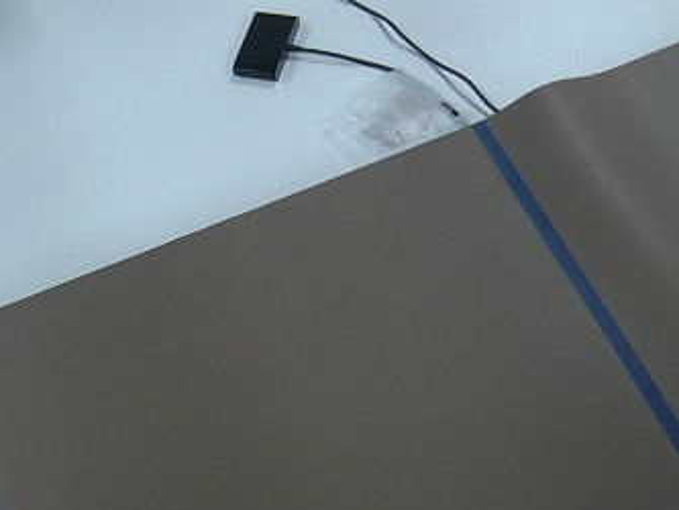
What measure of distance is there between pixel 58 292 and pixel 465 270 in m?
0.277

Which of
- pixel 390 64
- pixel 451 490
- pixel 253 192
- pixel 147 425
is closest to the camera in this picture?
pixel 451 490

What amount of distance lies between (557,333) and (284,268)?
0.592 ft

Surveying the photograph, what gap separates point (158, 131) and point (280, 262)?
0.866 feet

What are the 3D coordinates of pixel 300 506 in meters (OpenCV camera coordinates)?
(-0.023, 0.148, 0.549)

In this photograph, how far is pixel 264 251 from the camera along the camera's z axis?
25.39 inches

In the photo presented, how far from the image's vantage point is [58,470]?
57.3 centimetres

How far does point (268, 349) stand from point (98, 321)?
119mm

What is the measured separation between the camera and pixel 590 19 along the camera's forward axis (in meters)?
0.869

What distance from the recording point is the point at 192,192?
31.58 inches

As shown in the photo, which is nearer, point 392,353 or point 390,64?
point 392,353

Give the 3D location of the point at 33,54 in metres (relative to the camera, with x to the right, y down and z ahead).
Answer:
(-0.295, -0.194, 0.909)

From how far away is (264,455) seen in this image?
56.8cm

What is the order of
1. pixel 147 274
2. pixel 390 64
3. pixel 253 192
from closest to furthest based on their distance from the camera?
pixel 147 274 < pixel 253 192 < pixel 390 64

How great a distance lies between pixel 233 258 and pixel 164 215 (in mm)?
170

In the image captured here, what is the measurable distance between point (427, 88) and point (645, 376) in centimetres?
35.9

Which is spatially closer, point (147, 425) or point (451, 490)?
point (451, 490)

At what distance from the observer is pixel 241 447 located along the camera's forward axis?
571mm

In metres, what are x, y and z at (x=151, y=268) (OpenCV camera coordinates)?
(-0.129, 0.009, 0.645)

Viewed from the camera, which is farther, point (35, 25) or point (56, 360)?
point (35, 25)

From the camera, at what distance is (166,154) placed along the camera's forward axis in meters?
0.828

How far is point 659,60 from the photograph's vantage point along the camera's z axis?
0.702 m

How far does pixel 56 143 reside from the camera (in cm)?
84.6
